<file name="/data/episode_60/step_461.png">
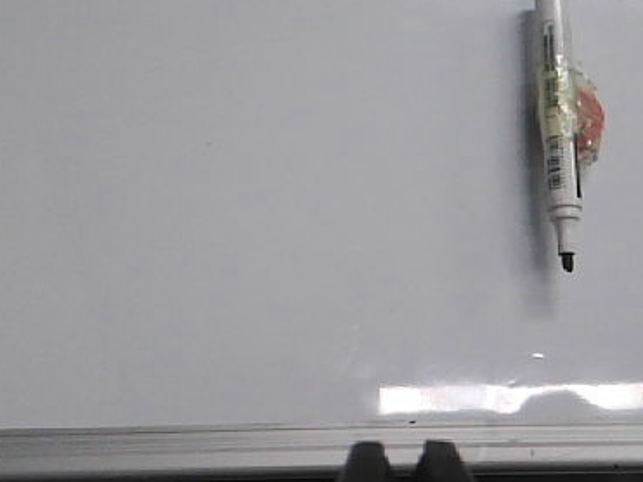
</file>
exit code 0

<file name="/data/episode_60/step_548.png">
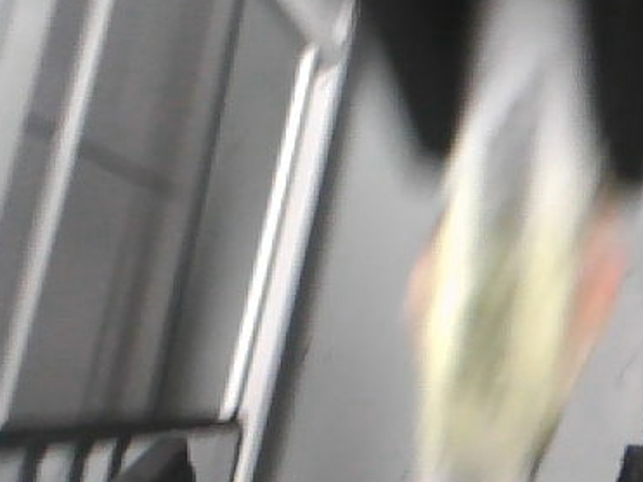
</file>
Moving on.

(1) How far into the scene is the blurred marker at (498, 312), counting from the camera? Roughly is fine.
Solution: 9 cm
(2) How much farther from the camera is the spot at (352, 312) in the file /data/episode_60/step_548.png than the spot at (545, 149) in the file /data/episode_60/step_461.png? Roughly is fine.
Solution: 72 cm
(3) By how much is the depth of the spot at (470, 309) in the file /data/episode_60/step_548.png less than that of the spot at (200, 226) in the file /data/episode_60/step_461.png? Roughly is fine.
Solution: 27 cm
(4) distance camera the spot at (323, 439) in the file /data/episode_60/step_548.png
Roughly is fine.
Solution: 105 cm
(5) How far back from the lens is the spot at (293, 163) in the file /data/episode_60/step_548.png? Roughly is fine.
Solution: 67 cm
